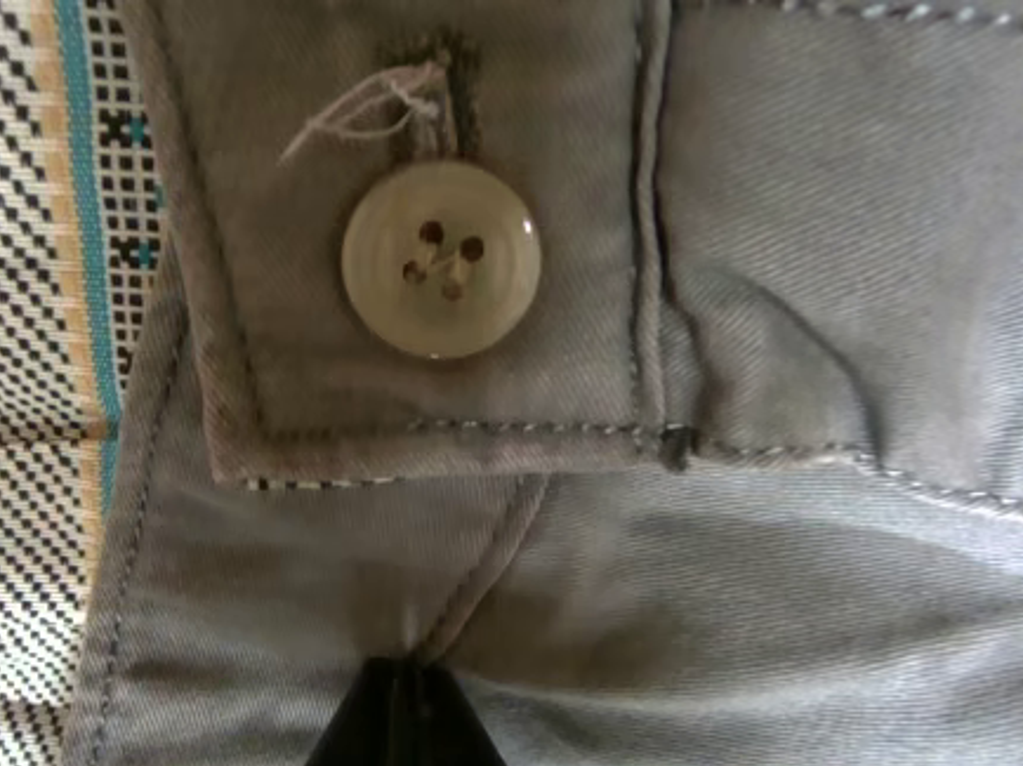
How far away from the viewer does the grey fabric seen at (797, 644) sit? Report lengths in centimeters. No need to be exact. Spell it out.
Nine centimetres
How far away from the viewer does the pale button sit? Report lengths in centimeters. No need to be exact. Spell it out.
Seven centimetres
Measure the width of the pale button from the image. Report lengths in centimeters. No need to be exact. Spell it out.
Two centimetres
